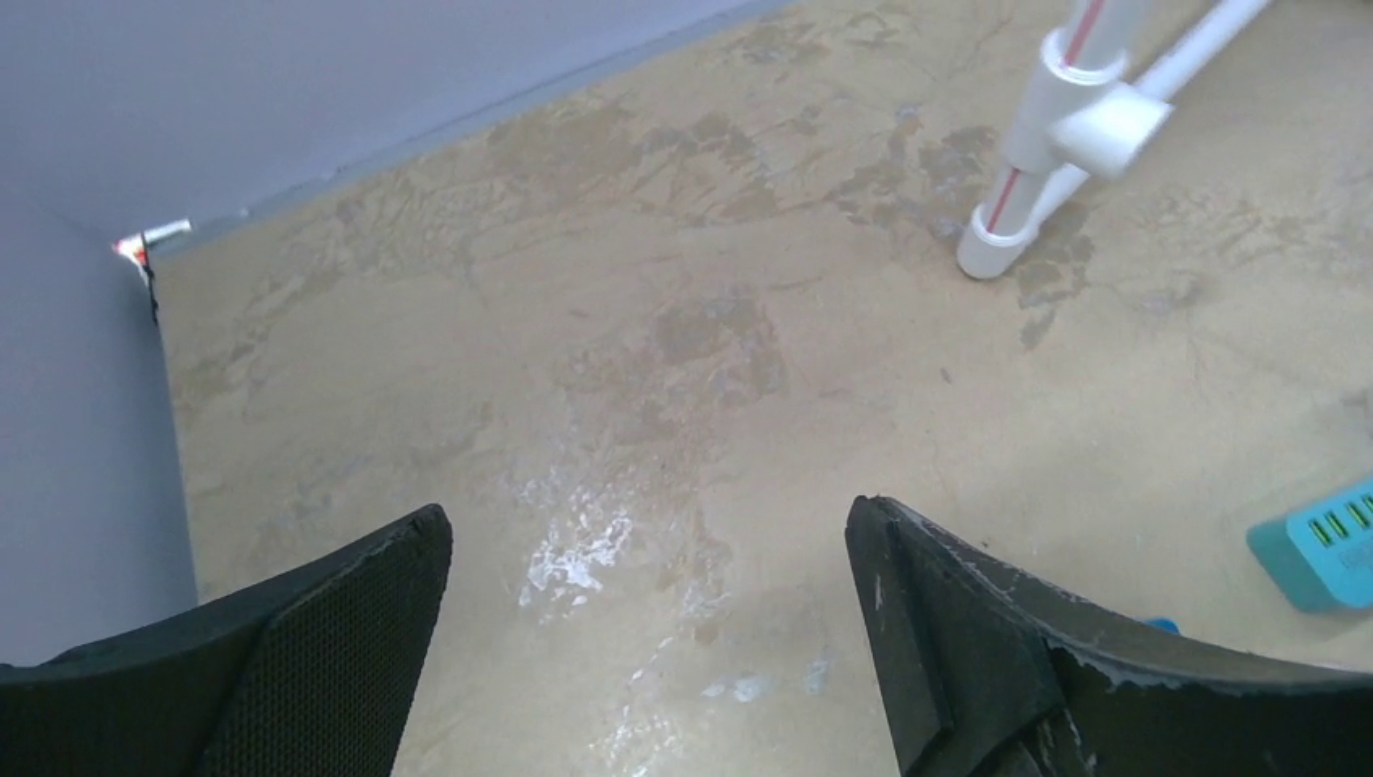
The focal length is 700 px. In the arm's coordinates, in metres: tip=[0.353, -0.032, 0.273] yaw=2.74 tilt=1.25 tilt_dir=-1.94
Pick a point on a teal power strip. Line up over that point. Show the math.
Teal power strip: at (1313, 546)
Going straight down, the gripper lands at: (732, 622)
Error right in the image ≈ 0.292 m
Error up in the image ≈ 0.029 m
Image right, in the arm's axes = (cos(yaw), sin(yaw)) = (cos(2.74), sin(2.74)) = (-0.920, 0.391)
Image up, in the arm's axes = (-sin(yaw), cos(yaw)) = (-0.391, -0.920)
Move = error right × image right + error up × image up = 0.292 × (-0.920, 0.391) + 0.029 × (-0.391, -0.920) = (-0.280, 0.087) m
New position = tip + move = (0.353, -0.032) + (-0.280, 0.087) = (0.073, 0.055) m
Length of the move = √((-0.280)² + 0.087²) = 0.293 m
Lined up before moving (within 0.02 m)? 0.293 ≥ 0.02, so no
